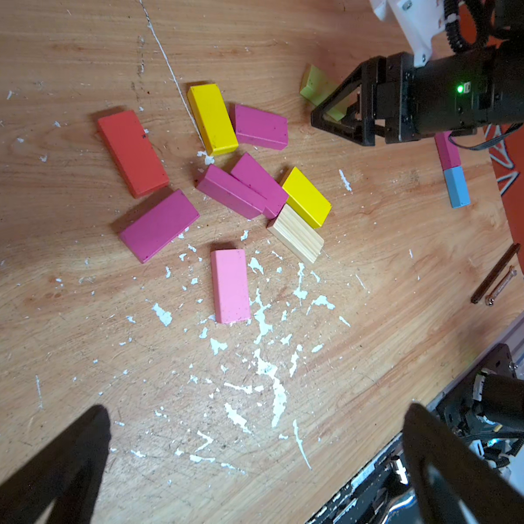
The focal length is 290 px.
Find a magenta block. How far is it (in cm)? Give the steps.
Location: (260, 127)
Endpoints: (255, 145), (261, 110)
Apparent size = sqrt((261 - 255)**2 + (145 - 110)**2) = 36 px
Real size ~ 3.4 cm
Distance = focal length * real size / apparent size = 290 * 3.4 / 36 = 27.4 cm
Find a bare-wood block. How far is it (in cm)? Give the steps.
Location: (295, 232)
Endpoints: (277, 216), (319, 255)
Apparent size = sqrt((319 - 277)**2 + (255 - 216)**2) = 57 px
Real size ~ 5.9 cm
Distance = focal length * real size / apparent size = 290 * 5.9 / 57 = 30.0 cm
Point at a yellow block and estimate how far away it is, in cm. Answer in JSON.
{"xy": [213, 119], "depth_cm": 26.8}
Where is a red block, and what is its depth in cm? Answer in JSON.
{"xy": [132, 153], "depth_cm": 23.2}
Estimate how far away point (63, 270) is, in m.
0.214
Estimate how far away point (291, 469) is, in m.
0.281
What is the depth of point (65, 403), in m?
0.206
